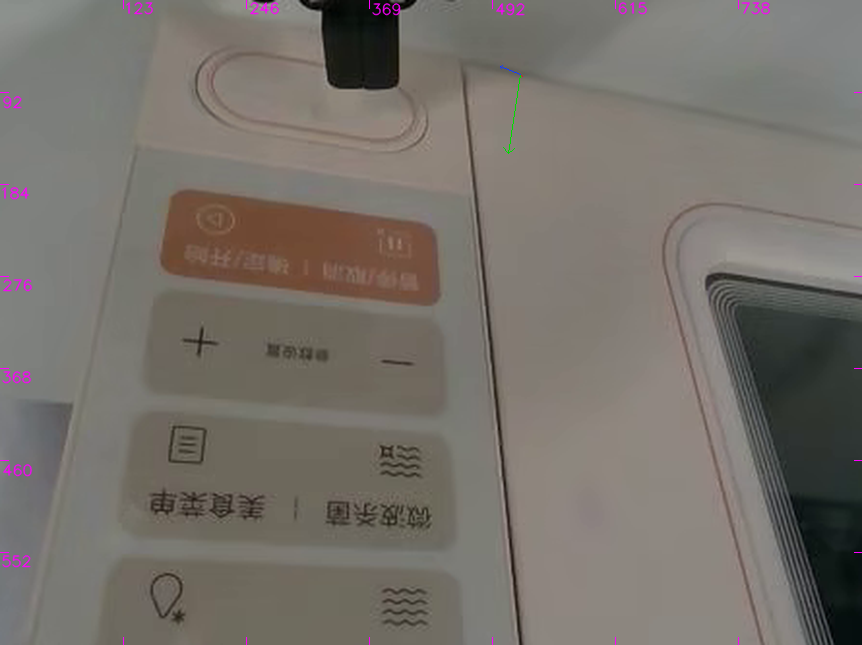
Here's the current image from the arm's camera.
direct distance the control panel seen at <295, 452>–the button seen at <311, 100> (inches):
3.8
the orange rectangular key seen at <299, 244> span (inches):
2.3
